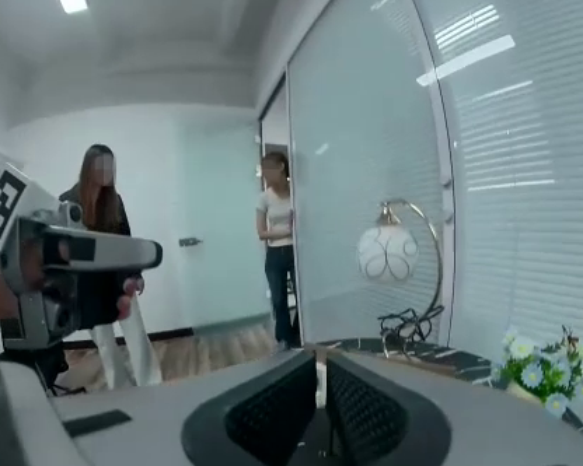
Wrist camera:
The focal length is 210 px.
From the camera's point of view, is the spot at (215, 111) more than 5 m away? (yes/no)
Answer: No
Give the depth of the spot at (245, 321) relative to the camera.
Answer: 2.34 m
Give the 3D distance separating the spot at (201, 304) and the spot at (245, 321).
Answer: 0.54 m
quick q: the spot at (432, 311) under 0.5 m from the cam? (yes/no)
Answer: Yes
Which is the more faraway one, the spot at (244, 316) or the spot at (502, 186)?
Answer: The spot at (244, 316)
How far off is the spot at (150, 122) from whoever took this picture?
Answer: 1.97 m
How far away does the spot at (201, 304) sit from the point where this was shot?
Answer: 2.17 m
